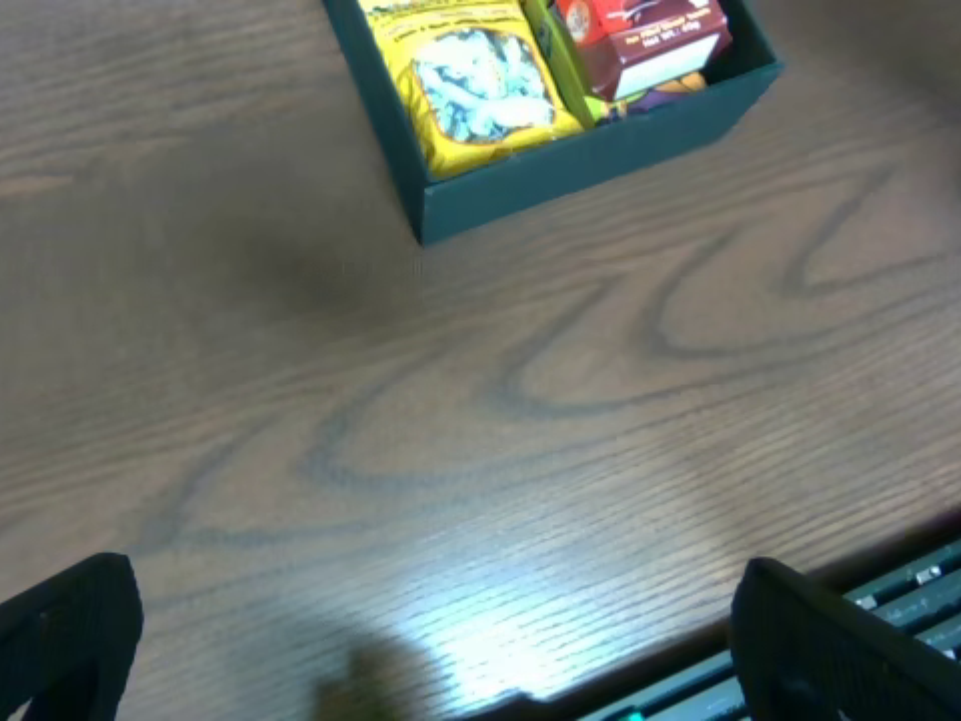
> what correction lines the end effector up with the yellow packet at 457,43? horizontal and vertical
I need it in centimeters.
right: 1.6, up: 7.3
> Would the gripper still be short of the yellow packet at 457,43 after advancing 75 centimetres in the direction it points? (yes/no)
no
